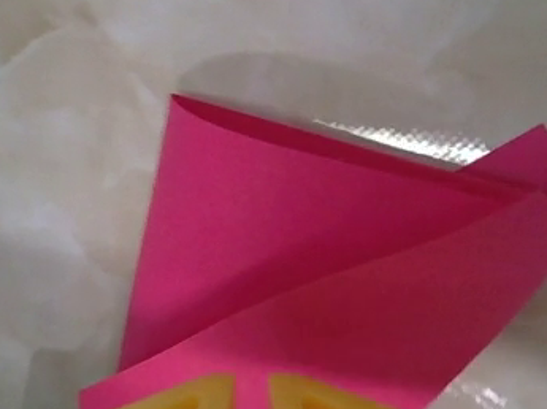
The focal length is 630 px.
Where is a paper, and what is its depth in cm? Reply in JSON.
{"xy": [346, 263], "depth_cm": 10.4}
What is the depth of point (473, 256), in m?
0.095
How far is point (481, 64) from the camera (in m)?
0.096
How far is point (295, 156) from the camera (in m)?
0.107
